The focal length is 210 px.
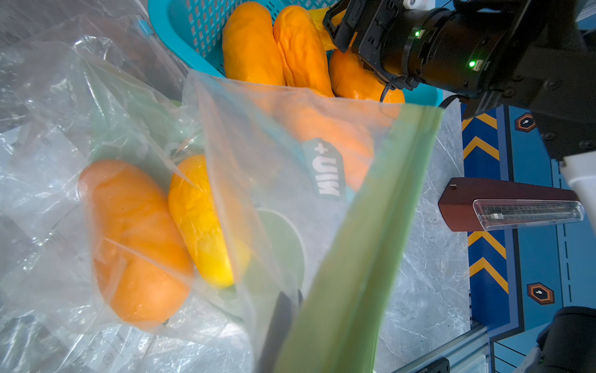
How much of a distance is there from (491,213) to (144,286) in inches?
24.29

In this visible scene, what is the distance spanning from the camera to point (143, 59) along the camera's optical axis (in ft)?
0.804

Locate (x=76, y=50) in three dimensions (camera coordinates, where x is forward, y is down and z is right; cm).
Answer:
(21.8, -13.0, -22.4)

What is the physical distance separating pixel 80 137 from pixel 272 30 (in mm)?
245

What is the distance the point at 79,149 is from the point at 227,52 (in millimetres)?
180

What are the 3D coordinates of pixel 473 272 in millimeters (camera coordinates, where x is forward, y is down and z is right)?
(618, 249, 541)

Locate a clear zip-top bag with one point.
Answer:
(290,181)

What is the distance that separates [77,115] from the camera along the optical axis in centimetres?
21.3

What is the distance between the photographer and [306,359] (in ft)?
0.199

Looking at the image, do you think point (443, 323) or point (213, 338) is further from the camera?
point (443, 323)

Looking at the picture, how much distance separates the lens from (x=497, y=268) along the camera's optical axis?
573 millimetres

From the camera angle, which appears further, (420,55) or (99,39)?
(99,39)

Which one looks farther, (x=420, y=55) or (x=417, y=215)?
(x=417, y=215)

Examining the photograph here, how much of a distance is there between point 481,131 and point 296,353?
0.812 metres

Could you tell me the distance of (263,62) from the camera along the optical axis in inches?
9.49

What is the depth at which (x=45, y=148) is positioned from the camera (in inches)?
7.92

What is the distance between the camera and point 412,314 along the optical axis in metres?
0.444

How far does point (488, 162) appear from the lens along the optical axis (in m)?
0.602
